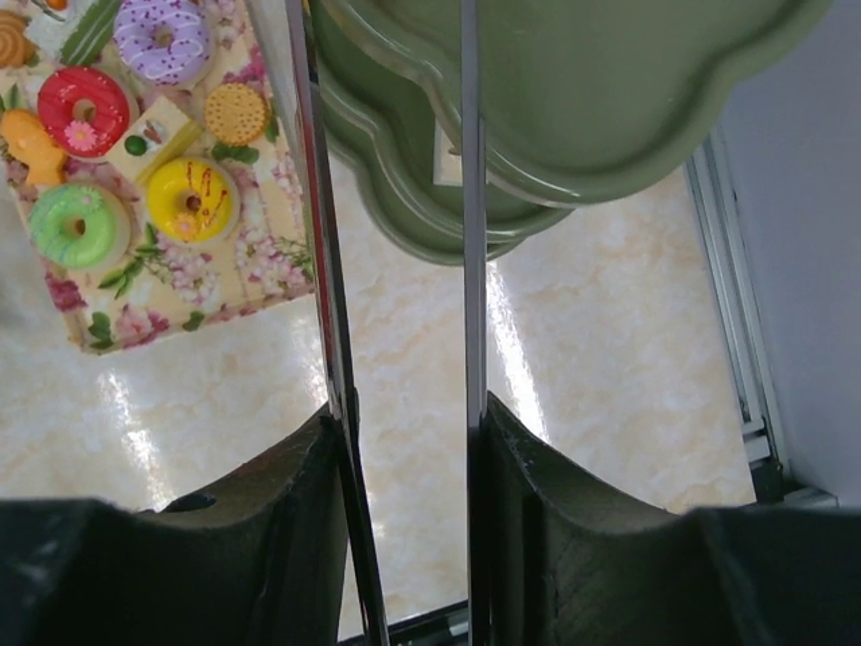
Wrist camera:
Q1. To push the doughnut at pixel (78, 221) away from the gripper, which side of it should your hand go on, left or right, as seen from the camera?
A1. right

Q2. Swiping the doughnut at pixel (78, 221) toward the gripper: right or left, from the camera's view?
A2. right

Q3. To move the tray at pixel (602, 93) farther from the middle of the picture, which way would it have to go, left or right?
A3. right

